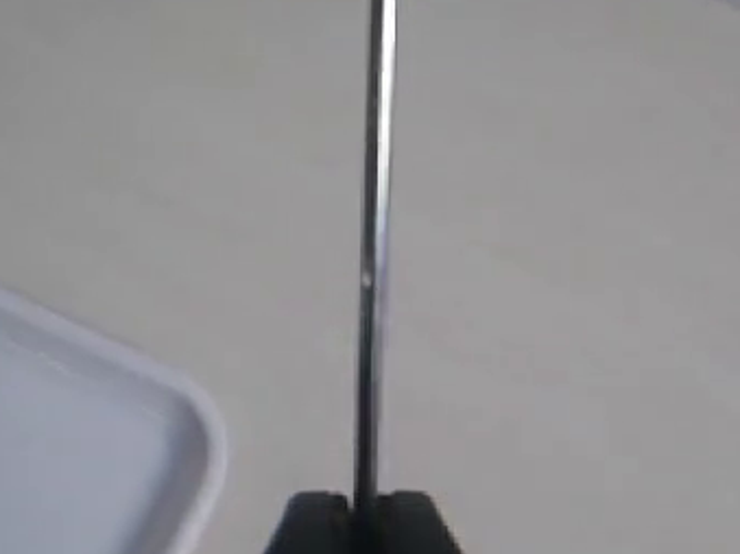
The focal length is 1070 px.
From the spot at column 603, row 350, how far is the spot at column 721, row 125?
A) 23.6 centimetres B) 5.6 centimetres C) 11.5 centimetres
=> C)
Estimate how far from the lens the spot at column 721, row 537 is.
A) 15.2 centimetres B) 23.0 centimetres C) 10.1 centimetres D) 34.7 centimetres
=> D)
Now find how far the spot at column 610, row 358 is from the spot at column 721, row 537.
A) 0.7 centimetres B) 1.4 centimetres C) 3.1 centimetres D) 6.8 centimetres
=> D)
